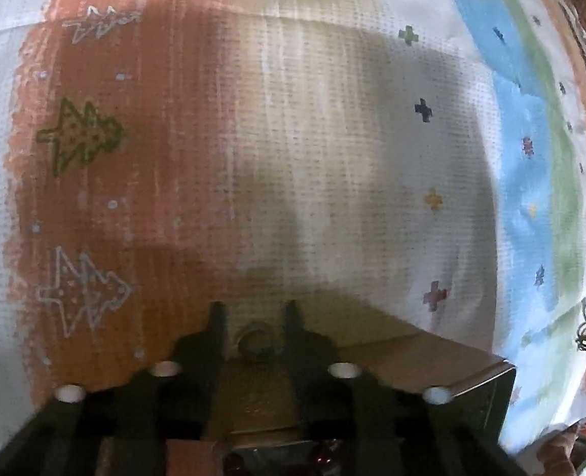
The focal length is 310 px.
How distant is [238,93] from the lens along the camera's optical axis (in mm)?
137

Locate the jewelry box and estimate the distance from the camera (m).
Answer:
(441, 357), 0.135 m

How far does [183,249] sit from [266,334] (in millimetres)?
56

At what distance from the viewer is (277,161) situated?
14.3 cm

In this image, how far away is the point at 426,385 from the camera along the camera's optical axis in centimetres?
10.9

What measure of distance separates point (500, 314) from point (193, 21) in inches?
10.90

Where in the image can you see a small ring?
[255, 341]

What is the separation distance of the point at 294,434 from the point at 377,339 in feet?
0.31

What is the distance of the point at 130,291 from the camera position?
0.12 meters

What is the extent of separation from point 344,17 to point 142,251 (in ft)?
0.58

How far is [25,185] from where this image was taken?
0.10m

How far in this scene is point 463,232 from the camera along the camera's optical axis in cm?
18.2

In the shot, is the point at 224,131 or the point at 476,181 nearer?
the point at 224,131

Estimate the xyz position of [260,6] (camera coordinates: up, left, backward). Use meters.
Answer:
(0.130, 0.014, -0.140)

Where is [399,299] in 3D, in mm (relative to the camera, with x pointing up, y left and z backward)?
(-35, -61, -168)

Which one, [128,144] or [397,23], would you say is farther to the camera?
[397,23]

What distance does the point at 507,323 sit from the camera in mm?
199

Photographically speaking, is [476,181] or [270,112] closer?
[270,112]

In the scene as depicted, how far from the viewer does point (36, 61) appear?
0.10 m
